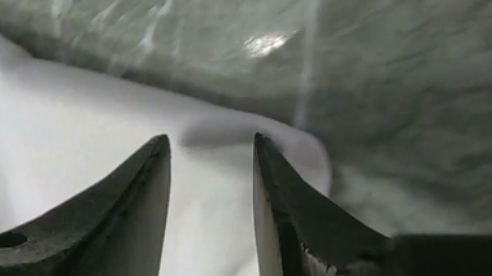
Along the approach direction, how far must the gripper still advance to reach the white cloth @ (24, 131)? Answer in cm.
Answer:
4.5 cm
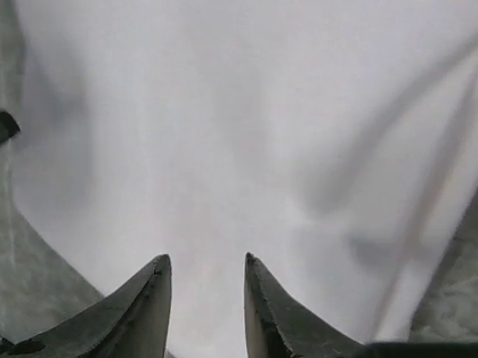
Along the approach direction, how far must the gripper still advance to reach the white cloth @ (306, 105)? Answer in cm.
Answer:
5.8 cm
